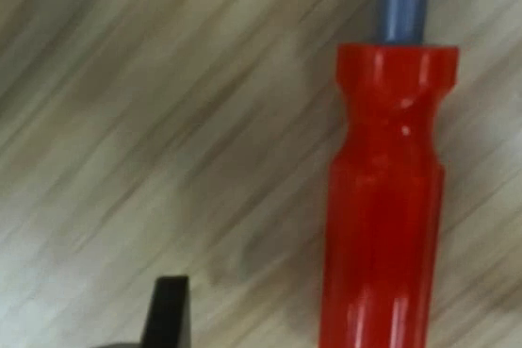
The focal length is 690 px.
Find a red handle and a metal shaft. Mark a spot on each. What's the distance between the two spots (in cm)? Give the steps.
Red handle: at (397, 79), depth ≈ 13.9 cm
Metal shaft: at (397, 13), depth ≈ 14.3 cm
Offset in the image plane ≈ 1.4 cm
Depth offset = 14.3 − 13.9 = 0.4 cm
Total distance = √(offset in the image plane² + depth offset²) = √(1.4² + 0.4²) = 1.5 cm
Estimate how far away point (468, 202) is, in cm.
16.7
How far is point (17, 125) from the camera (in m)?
0.164
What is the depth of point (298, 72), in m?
0.158
